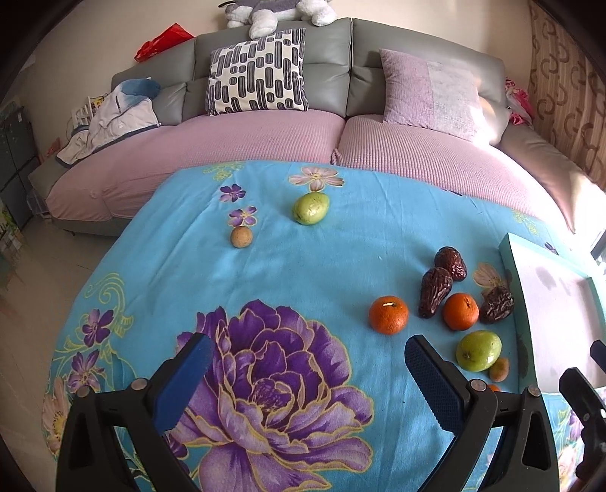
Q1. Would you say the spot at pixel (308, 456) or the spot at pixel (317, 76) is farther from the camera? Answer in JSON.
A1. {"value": "spot at pixel (317, 76)"}

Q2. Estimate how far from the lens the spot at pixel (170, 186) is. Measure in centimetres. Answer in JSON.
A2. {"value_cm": 35.5}

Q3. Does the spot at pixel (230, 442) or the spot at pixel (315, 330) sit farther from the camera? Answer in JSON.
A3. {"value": "spot at pixel (315, 330)"}

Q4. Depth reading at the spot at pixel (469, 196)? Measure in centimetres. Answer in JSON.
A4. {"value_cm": 35.7}

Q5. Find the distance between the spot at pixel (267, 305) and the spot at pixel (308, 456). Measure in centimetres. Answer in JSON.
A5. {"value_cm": 13.9}

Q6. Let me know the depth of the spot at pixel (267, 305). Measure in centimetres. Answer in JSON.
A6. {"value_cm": 21.4}

